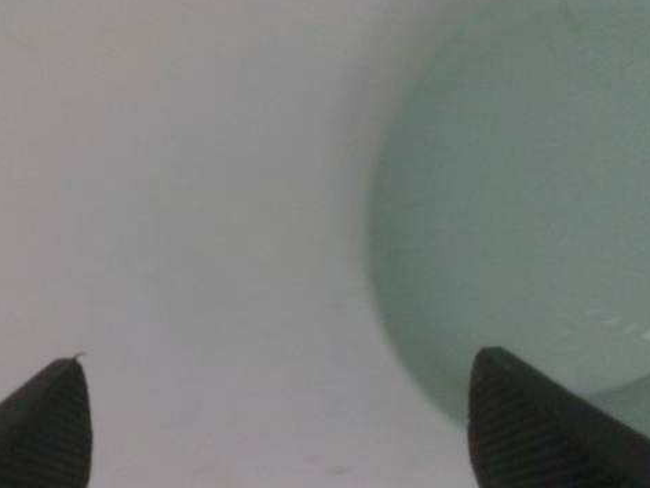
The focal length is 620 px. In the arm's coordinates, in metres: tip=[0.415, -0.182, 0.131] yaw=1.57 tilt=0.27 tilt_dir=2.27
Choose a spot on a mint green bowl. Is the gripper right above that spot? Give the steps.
Mint green bowl: pixel (548, 199)
Going straight down, the gripper lands at: (207, 271)
Gap right in the picture: about 0.131 m
Gap up in the picture: about 0.019 m
Picture right, in the arm's axes = (cos(yaw), sin(yaw)) = (cos(1.57), sin(1.57)) = (0.001, 1.000)
Picture up, in the arm's axes = (-sin(yaw), cos(yaw)) = (-1.000, 0.001)
Move = gap right * picture right + gap up * picture up = 0.131 * (0.001, 1.000) + 0.019 * (-1.000, 0.001) = (-0.019, 0.131) m
New position = tip + move = (0.415, -0.182) + (-0.019, 0.131) = (0.396, -0.051) m
Distance to move = sqrt((-0.019)^2 + 0.131^2) = 0.132 m
Lined up (within 0.02 m)? 0.132 >= 0.02, so no
